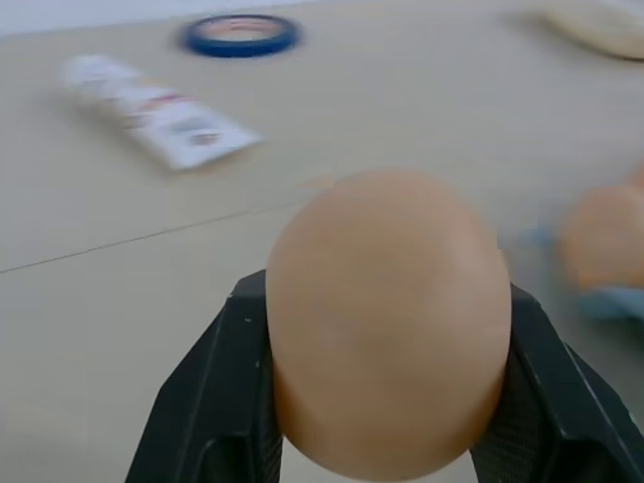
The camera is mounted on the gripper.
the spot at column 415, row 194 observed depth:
0.069m
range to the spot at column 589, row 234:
0.175m
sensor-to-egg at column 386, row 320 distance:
0.062m
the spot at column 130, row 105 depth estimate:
0.325m
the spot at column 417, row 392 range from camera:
0.062m
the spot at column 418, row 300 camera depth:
0.062m
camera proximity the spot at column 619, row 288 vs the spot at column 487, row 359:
the spot at column 487, row 359
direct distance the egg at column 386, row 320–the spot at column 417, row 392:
0.010m
